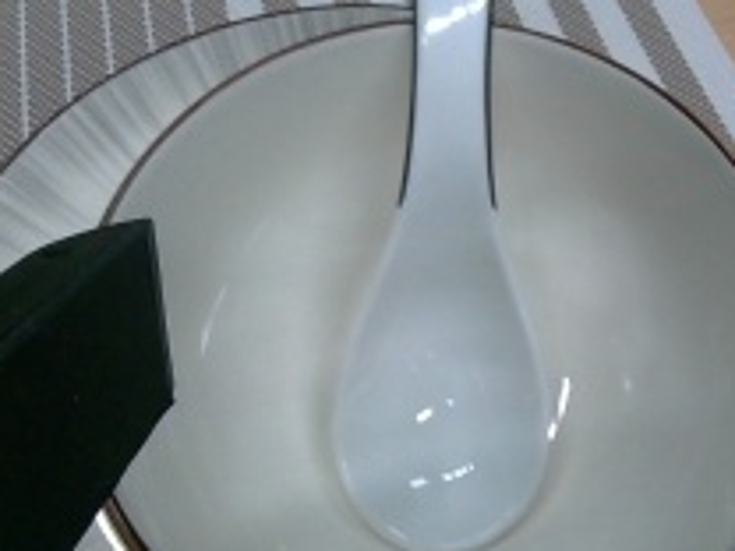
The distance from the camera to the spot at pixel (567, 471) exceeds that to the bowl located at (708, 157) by 2.2cm.
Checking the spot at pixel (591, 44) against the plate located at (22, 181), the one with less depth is the plate located at (22, 181).
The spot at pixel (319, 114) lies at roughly 15.0cm from the camera.
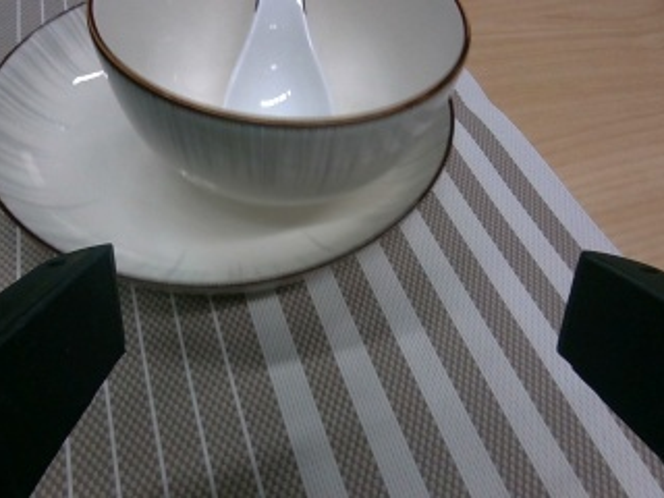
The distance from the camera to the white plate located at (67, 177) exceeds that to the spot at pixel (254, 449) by 3.4cm.
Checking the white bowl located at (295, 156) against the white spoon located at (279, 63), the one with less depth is the white bowl.
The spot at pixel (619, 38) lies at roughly 28.9cm from the camera.
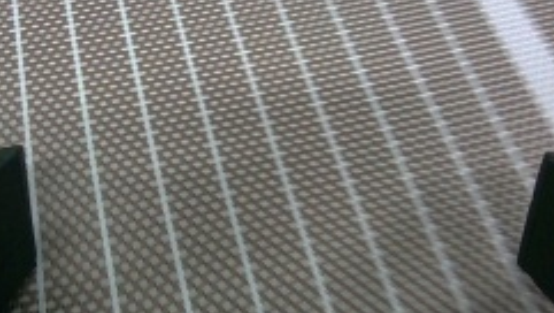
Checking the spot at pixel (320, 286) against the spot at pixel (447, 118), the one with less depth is the spot at pixel (320, 286).
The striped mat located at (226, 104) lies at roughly 11.3cm from the camera.
